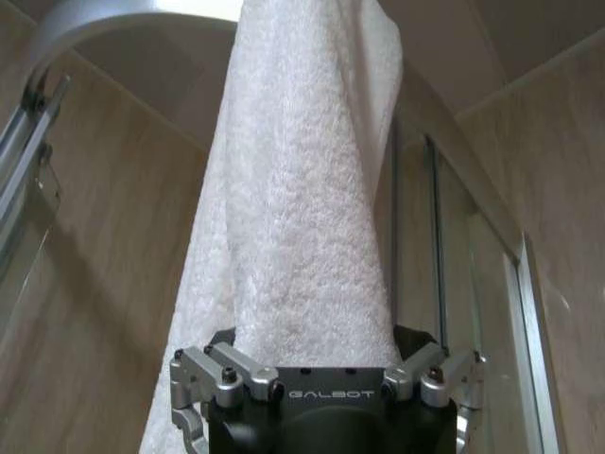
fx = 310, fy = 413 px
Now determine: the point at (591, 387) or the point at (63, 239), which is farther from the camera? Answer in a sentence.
That's the point at (63, 239).
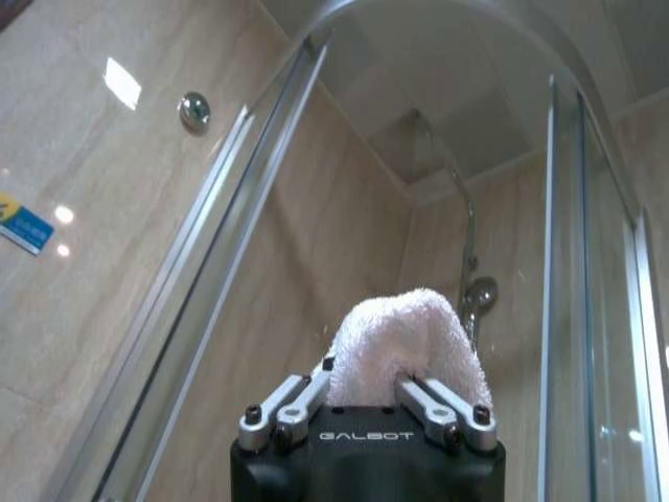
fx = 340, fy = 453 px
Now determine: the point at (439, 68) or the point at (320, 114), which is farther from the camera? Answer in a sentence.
That's the point at (320, 114).
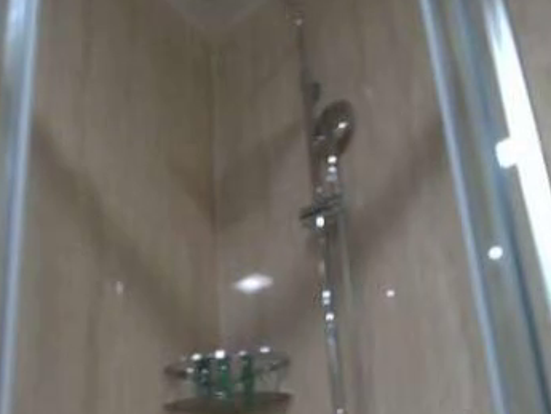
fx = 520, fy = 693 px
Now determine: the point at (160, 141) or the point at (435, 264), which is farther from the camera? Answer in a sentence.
That's the point at (160, 141).
